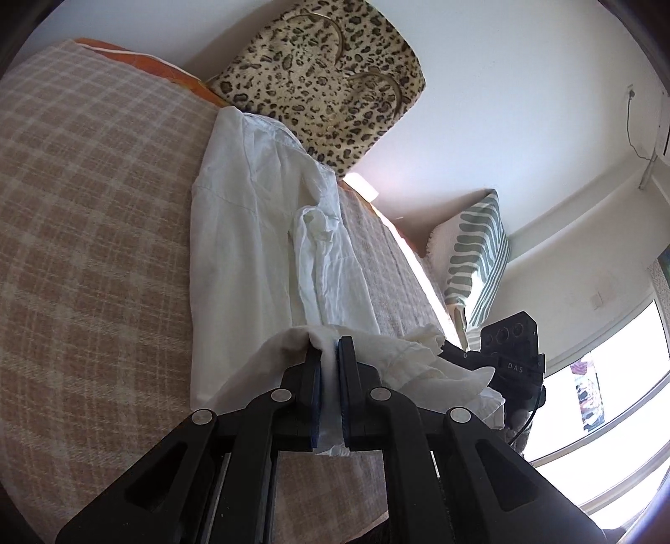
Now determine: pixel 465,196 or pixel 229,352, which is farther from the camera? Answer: pixel 465,196
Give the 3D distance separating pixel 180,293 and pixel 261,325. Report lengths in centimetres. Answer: around 7.1 centimetres
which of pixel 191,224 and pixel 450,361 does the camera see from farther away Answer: pixel 450,361
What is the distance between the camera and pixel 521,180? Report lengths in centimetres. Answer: around 81.1 centimetres
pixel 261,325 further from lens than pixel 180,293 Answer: yep
